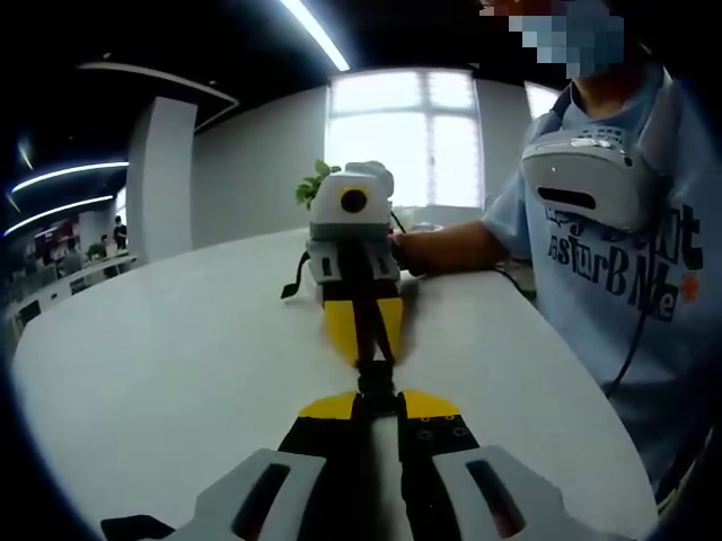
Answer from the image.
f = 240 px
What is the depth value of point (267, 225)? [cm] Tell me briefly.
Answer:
Measured from the camera, point (267, 225) is 262.6cm away.
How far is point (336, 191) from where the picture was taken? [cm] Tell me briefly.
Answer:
The range from the camera to point (336, 191) is 20.9cm.
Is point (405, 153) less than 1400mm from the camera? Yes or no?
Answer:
no
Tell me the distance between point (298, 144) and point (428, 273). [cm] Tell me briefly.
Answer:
Measured point to point, point (298, 144) and point (428, 273) are 264.6cm apart.
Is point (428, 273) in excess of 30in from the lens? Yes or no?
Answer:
no
